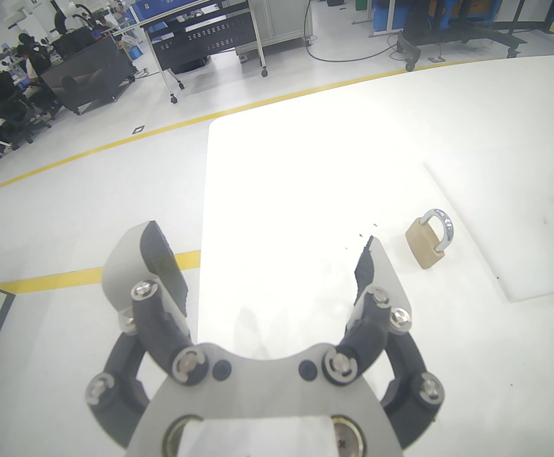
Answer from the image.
The real-world distance between the surface at (469, 214) and the surface at (445, 220) is approximately 106 mm.
The real-world distance between the surface at (330, 142) and the surface at (358, 229) is approximately 173 mm.
The real-world distance between the surface at (199, 168) and the surface at (57, 136) is approximately 2808 mm.
Between the surface at (445, 220) and the surface at (358, 229), the one lying at greater depth is the surface at (358, 229).
Between the surface at (281, 48) and the surface at (199, 168), the one lying at greater depth is the surface at (281, 48).
By my estimate, the surface at (330, 142) is 346 mm from the camera.
The surface at (57, 136) has a depth from the camera of 2658 mm.
The surface at (469, 214) is at a depth of 234 mm.
